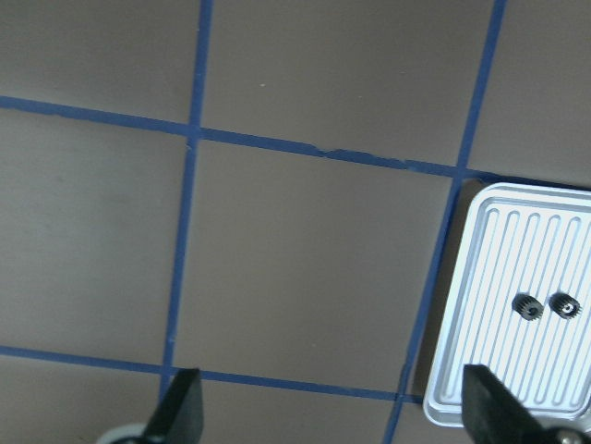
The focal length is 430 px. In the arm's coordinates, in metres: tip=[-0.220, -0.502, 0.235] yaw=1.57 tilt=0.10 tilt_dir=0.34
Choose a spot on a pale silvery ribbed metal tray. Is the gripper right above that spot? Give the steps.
Pale silvery ribbed metal tray: at (526, 238)
Spot straight below the gripper: (302, 231)
Offset right in the image ≈ 0.212 m
Offset up in the image ≈ -0.012 m
Image right, in the arm's axes = (cos(yaw), sin(yaw)) = (cos(1.57), sin(1.57)) = (0.001, 1.000)
Image up, in the arm's axes = (-sin(yaw), cos(yaw)) = (-1.000, 0.001)
Move = offset right * image right + offset up * image up = 0.212 * (0.001, 1.000) + (-0.012) * (-1.000, 0.001) = (0.012, 0.212) m
Target = tip + move = (-0.220, -0.502) + (0.012, 0.212) = (-0.208, -0.290) m
Distance to move = sqrt(0.012^2 + 0.212^2) = 0.212 m
Lined up (within 0.02 m)? 0.212 >= 0.02, so no
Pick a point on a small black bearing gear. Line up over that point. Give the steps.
Small black bearing gear: at (526, 304)
Spot straight below the gripper: (302, 231)
Offset right in the image ≈ 0.214 m
Offset up in the image ≈ -0.076 m
Image right, in the arm's axes = (cos(yaw), sin(yaw)) = (cos(1.57), sin(1.57)) = (0.001, 1.000)
Image up, in the arm's axes = (-sin(yaw), cos(yaw)) = (-1.000, 0.001)
Move = offset right * image right + offset up * image up = 0.214 * (0.001, 1.000) + (-0.076) * (-1.000, 0.001) = (0.076, 0.214) m
Target = tip + move = (-0.220, -0.502) + (0.076, 0.214) = (-0.144, -0.288) m
Distance to move = sqrt(0.076^2 + 0.214^2) = 0.227 m
Lined up before moving (within 0.02 m)? 0.227 >= 0.02, so no
